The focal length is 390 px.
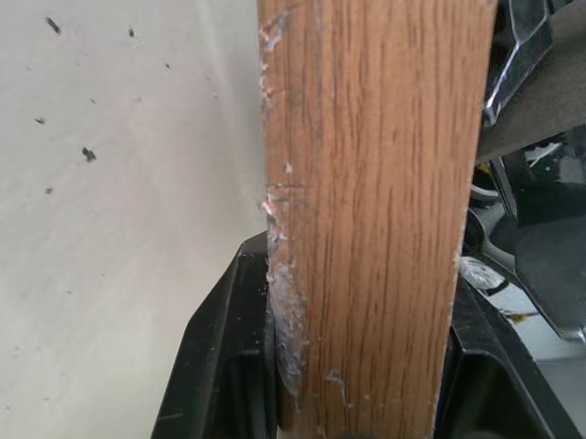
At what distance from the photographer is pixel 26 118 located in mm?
109

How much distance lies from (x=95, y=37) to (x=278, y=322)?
0.401 ft

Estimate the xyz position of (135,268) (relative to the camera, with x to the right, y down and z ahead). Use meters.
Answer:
(-0.056, 0.018, 0.140)

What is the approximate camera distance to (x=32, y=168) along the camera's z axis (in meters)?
0.11

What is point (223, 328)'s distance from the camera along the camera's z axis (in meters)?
0.07

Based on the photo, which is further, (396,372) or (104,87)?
(104,87)

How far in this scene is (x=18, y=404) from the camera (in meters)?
0.10

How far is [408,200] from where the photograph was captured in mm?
55

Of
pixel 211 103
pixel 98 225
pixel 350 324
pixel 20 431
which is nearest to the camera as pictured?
pixel 350 324

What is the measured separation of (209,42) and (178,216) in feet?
0.30

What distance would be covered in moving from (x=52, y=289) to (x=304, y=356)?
0.289 feet

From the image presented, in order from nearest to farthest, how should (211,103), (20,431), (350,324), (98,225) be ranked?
1. (350,324)
2. (20,431)
3. (98,225)
4. (211,103)

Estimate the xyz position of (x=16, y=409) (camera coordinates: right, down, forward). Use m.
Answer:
(-0.071, 0.049, 0.100)

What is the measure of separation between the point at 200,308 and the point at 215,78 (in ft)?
0.51

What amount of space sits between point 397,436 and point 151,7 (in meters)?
0.17

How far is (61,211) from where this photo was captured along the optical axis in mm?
117

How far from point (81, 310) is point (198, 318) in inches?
2.74

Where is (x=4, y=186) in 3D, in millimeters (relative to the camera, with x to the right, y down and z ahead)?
(-76, -9, 103)

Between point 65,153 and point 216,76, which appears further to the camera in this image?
point 216,76

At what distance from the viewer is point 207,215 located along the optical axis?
180 mm

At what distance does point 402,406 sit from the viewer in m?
0.06

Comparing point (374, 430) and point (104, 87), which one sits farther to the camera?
point (104, 87)

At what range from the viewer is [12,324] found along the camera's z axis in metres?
0.10
